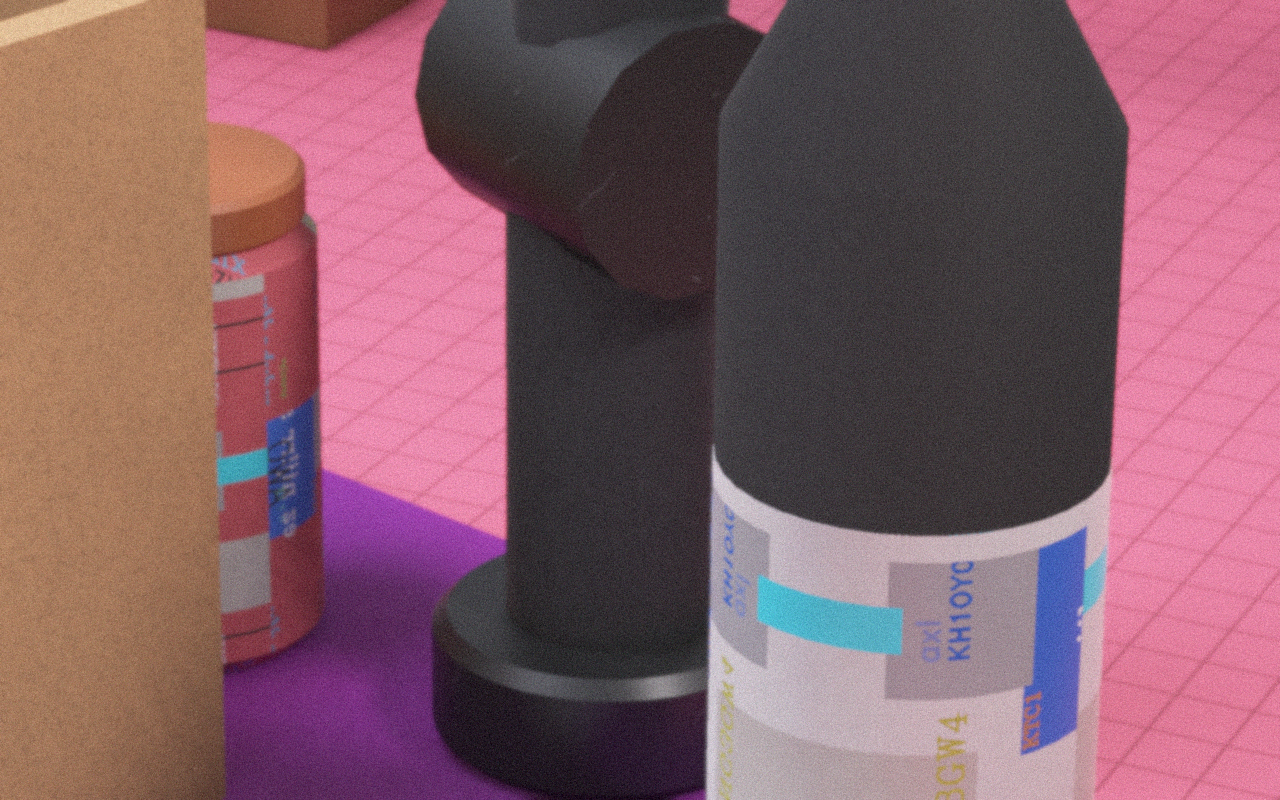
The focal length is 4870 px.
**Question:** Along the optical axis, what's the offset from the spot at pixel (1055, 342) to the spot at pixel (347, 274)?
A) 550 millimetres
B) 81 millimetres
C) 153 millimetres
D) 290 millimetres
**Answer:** A)

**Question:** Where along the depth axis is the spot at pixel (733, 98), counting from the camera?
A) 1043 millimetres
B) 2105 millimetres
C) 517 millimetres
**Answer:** A)

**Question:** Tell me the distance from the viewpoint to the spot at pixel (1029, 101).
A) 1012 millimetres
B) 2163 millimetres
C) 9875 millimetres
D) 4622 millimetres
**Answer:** A)

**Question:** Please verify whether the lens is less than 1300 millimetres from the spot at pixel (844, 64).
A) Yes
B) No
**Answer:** A)

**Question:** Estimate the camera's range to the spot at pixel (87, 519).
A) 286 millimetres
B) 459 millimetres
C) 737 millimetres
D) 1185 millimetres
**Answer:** D)

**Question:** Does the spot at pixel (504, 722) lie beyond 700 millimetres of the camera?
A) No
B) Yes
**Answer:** B)

